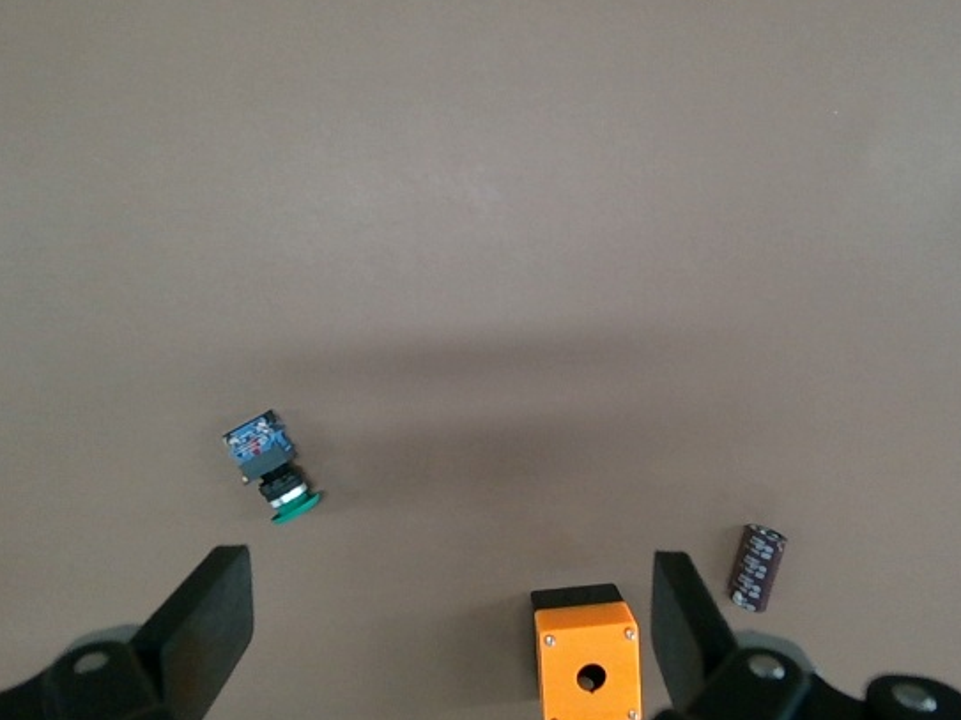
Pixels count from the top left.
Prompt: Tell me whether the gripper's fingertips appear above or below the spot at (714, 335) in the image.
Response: Below

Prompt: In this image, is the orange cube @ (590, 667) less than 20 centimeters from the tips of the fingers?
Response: No

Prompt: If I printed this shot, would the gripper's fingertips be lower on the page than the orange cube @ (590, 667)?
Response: No

